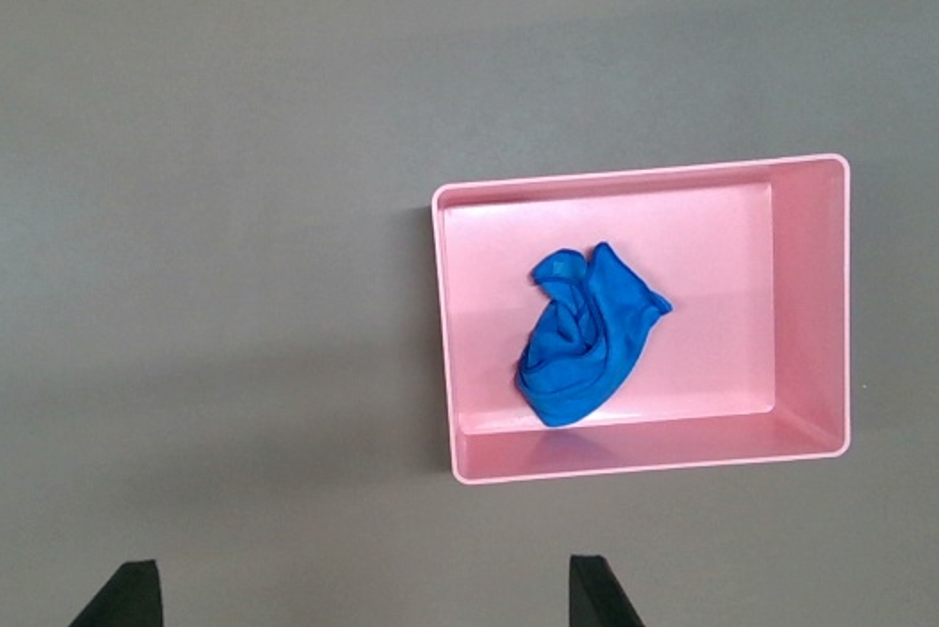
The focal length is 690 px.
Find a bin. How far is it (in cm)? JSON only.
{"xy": [809, 297], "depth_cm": 57.9}
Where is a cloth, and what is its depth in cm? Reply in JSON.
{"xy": [586, 334], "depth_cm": 61.9}
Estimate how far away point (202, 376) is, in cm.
65.2
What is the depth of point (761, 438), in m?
0.594
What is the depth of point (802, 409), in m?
0.607
